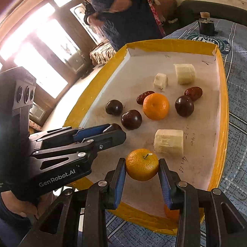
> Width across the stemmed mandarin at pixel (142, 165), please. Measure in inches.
1.3 inches
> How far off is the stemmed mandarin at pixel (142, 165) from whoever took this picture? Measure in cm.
10.4 centimeters
